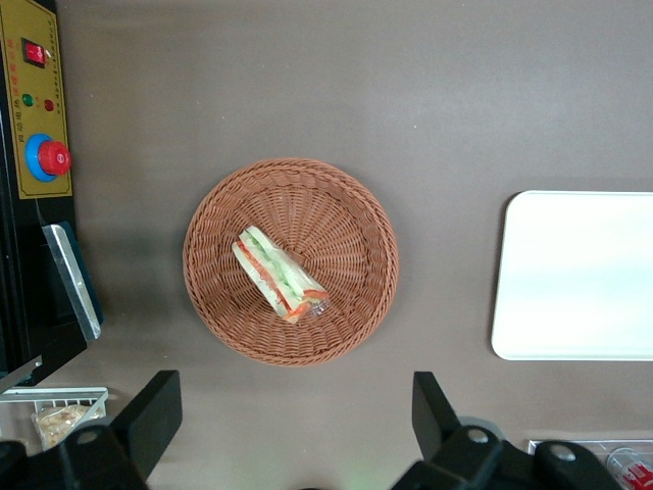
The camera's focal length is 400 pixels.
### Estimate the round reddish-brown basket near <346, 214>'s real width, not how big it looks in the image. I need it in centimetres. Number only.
29.2

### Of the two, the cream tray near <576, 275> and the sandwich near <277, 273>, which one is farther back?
cream tray

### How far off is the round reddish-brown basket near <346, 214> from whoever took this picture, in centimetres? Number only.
56.5

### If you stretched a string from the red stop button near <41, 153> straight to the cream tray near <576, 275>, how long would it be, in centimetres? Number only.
75.1

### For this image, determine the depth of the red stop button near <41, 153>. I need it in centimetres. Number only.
47.3

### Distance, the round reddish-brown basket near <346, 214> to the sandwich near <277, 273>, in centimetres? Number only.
13.6

